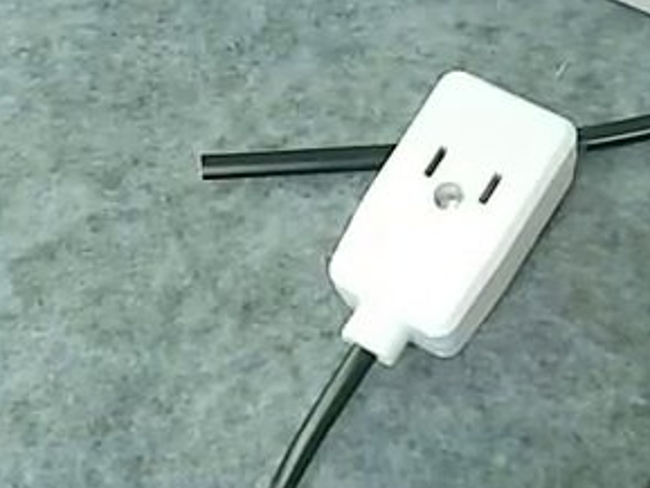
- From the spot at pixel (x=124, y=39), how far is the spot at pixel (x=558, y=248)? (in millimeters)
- 103 millimeters
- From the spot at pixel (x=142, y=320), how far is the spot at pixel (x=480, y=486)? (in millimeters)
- 74 millimeters
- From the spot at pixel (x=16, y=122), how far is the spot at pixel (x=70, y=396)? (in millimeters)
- 62 millimeters
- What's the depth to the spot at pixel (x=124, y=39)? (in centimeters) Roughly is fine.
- 23 centimeters
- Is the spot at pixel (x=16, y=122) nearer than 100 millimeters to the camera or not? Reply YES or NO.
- NO
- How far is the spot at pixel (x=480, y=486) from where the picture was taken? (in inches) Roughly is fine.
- 7 inches
